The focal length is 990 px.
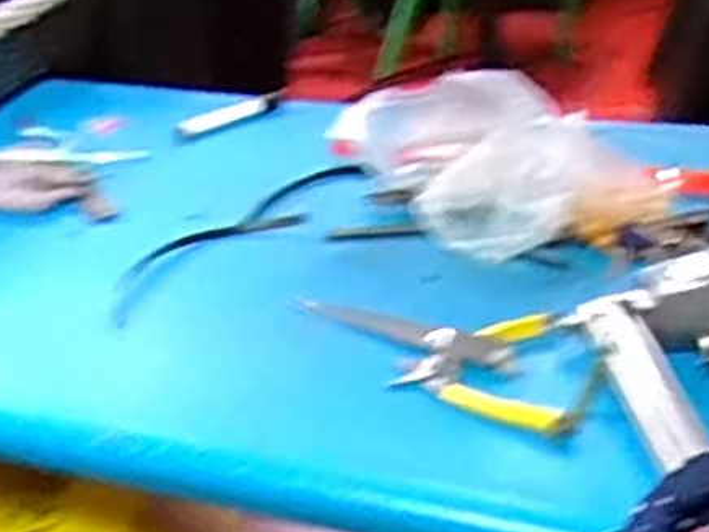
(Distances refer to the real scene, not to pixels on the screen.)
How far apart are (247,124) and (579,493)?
651 mm

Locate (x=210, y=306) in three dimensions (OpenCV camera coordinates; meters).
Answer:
(-0.132, 0.037, 0.907)

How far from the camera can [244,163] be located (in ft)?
3.501

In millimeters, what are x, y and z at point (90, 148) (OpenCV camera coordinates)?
(-292, -129, 1083)

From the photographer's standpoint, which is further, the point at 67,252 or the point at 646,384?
the point at 67,252

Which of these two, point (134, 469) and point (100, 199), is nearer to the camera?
point (134, 469)

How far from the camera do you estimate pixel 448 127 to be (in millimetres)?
947

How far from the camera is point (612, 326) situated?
71.5 cm

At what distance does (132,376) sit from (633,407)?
1.579 ft

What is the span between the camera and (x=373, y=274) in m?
0.872

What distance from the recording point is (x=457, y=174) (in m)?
0.831

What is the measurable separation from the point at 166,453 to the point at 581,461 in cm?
26.9

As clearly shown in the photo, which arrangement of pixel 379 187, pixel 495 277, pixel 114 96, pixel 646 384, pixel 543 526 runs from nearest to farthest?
pixel 543 526 → pixel 646 384 → pixel 495 277 → pixel 379 187 → pixel 114 96

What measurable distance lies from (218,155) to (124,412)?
1.020 ft

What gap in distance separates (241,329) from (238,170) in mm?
225

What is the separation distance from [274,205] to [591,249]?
29.2 cm

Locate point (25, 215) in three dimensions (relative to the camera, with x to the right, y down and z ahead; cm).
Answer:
(-32.7, -5.0, 97.1)

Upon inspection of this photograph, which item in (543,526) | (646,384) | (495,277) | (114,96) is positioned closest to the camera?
(543,526)

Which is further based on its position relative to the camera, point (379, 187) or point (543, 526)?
point (379, 187)

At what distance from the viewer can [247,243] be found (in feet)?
2.972

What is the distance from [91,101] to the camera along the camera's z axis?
1203mm

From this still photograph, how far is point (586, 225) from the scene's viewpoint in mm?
871

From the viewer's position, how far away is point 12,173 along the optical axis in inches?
39.14
